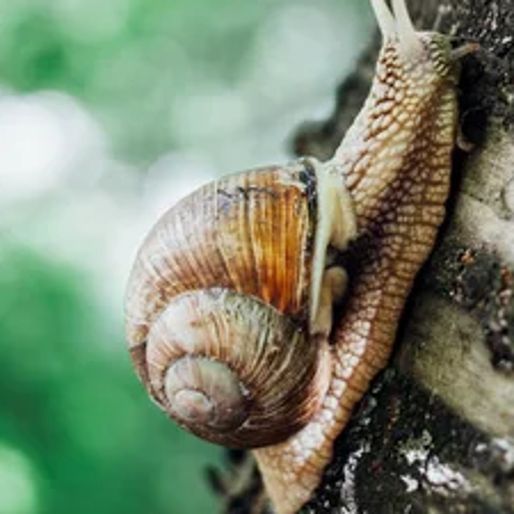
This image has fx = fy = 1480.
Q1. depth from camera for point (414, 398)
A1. 18.6cm

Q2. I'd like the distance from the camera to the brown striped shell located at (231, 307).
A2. 21.2cm

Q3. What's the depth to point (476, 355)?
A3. 17.8cm

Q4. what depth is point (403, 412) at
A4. 18.7cm

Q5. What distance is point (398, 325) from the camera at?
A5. 19.5cm

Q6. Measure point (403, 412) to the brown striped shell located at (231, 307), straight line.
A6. 3.6cm

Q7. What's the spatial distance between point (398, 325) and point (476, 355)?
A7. 2.0cm

